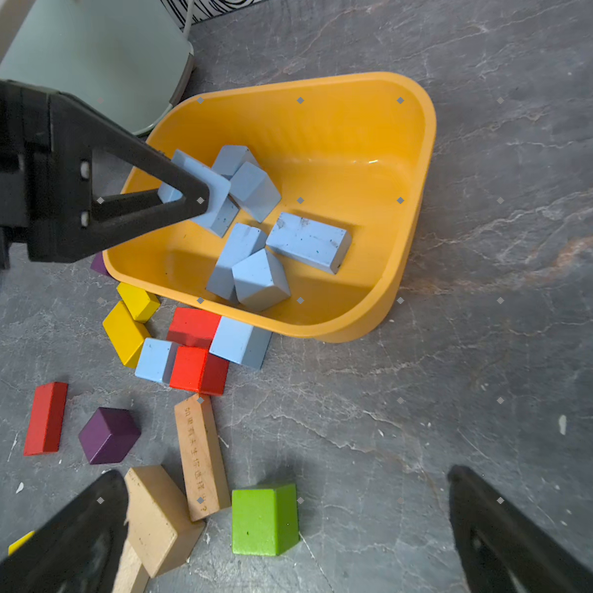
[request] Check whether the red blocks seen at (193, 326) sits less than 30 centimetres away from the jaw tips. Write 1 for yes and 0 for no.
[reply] 1
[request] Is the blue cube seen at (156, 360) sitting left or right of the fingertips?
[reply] Left.
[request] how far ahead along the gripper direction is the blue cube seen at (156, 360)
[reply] 14.6 centimetres.
